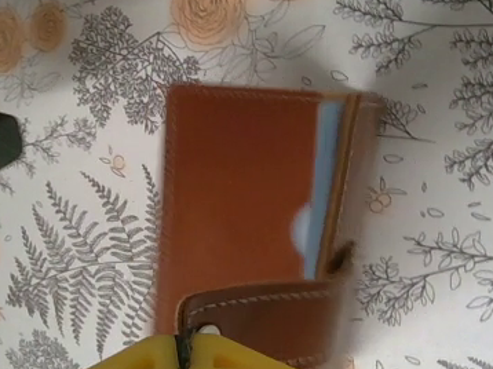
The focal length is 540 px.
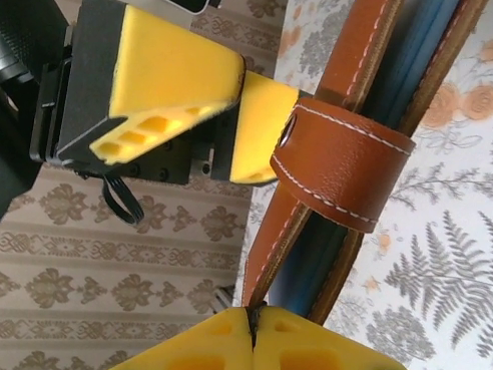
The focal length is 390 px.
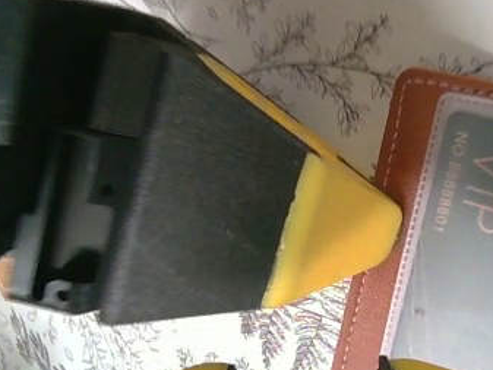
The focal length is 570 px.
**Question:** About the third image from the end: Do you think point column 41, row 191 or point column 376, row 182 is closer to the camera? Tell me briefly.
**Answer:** Point column 376, row 182.

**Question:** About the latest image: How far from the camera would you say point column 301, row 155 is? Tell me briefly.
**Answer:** Approximately 112 millimetres.

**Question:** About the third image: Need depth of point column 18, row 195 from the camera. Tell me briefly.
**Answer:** Approximately 113 millimetres.

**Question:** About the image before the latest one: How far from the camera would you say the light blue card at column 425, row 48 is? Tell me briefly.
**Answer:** Somewhere near 83 millimetres.

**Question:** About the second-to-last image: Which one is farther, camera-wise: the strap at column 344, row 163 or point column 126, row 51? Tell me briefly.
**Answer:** Probably point column 126, row 51.

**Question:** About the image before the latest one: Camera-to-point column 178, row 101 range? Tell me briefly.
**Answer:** Maybe 119 millimetres.

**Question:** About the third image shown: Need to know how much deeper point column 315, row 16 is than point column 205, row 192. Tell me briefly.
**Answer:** Around 58 millimetres deeper.

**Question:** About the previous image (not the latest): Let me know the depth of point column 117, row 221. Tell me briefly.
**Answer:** Somewhere near 677 millimetres.

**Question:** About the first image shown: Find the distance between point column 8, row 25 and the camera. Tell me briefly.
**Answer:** The depth is 299 millimetres.

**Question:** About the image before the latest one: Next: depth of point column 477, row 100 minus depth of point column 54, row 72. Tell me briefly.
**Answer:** Point column 477, row 100 sits 141 millimetres further back.

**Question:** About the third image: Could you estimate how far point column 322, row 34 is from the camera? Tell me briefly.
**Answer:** Point column 322, row 34 sits about 170 millimetres away.

